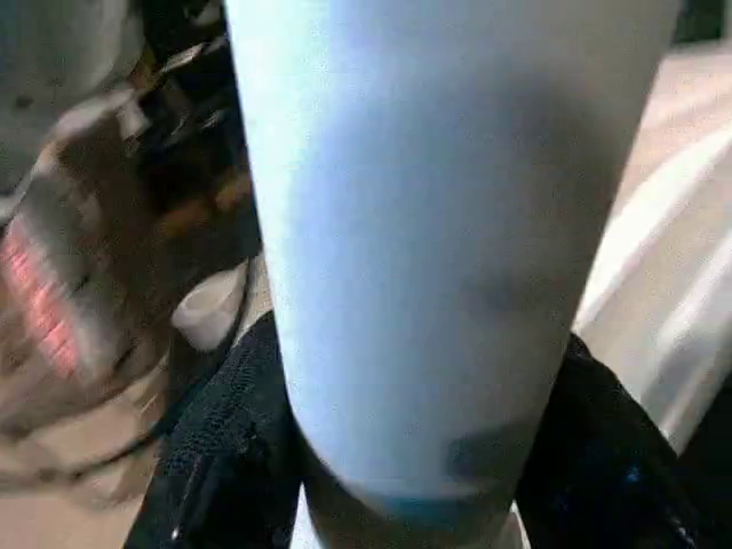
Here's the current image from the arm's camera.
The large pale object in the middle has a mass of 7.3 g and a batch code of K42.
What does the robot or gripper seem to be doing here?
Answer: Possibly holding a pale object
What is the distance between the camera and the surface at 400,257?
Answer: 0.050 m
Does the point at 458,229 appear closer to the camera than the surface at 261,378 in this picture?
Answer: yep
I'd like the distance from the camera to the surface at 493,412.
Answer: 0.064 m
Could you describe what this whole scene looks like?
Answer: A smooth, pale bluish-white object fills the middle of the view, with black textured parts on both sides near the bottom. Behind it is a blurry, cluttered area with a dark cable and a small white rounded item on the left, and pale streaked material on the right.
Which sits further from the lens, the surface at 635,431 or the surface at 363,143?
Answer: the surface at 635,431
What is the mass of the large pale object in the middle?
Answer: 7.3 g
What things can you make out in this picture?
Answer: I can see a large pale object, black textured parts, a dark cable, a small white rounded item, a patch of pinkish red and some pale streaked material.
